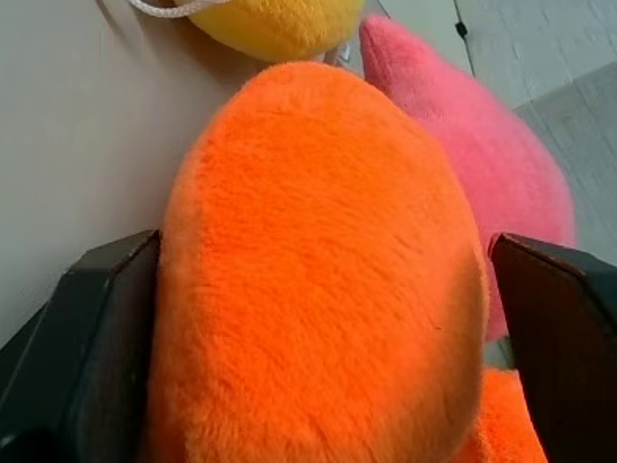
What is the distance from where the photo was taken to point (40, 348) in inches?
2.72

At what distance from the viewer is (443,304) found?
0.092m

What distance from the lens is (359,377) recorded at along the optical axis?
0.081 metres

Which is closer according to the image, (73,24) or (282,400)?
(282,400)

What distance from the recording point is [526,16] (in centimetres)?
46.5

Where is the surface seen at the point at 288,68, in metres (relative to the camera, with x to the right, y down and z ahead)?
(-0.004, -0.030, 0.115)

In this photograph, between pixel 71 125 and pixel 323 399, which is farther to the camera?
pixel 71 125

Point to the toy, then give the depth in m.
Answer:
(314, 306), 0.083 m

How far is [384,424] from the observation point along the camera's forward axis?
80 millimetres

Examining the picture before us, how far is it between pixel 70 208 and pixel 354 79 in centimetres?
5.7

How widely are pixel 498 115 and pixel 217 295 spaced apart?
4.81 inches

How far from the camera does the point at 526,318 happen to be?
0.100 m

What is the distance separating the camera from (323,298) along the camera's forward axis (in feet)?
0.275

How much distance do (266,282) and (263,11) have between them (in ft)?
0.236

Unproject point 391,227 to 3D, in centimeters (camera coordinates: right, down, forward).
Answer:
(1.2, -0.1, 9.3)

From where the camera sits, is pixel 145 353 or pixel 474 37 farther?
pixel 474 37

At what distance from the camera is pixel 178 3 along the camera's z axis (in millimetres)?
130
